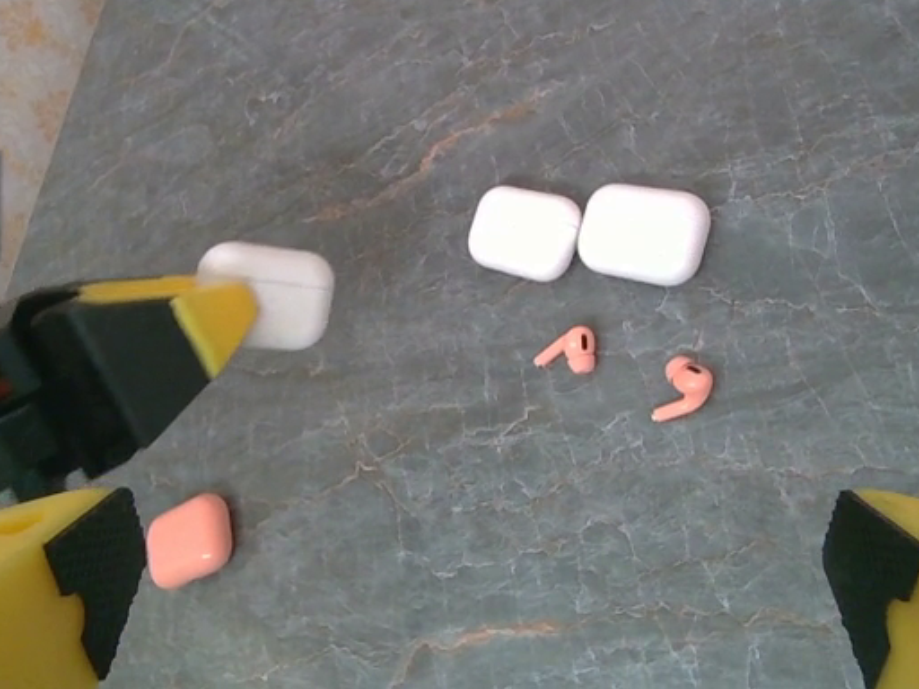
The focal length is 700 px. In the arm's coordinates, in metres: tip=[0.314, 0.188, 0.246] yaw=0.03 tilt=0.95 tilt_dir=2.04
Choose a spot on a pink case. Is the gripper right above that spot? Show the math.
Pink case: at (191, 535)
Spot straight below the gripper: (774, 525)
Gap right in the picture ≈ -0.318 m
Gap up in the picture ≈ -0.004 m
Picture right, in the arm's axes = (cos(yaw), sin(yaw)) = (cos(0.03), sin(0.03)) = (1.000, 0.030)
Picture up, in the arm's axes = (-sin(yaw), cos(yaw)) = (-0.030, 1.000)
Move = gap right × picture right + gap up × picture up = -0.318 × (1.000, 0.030) + (-0.004) × (-0.030, 1.000) = (-0.318, -0.014) m
Target = tip + move = (0.314, 0.188) + (-0.318, -0.014) = (-0.004, 0.174) m
Length of the move = √((-0.318)² + (-0.014)²) = 0.318 m
Lined up (within 0.02 m)? 0.318 ≥ 0.02, so no
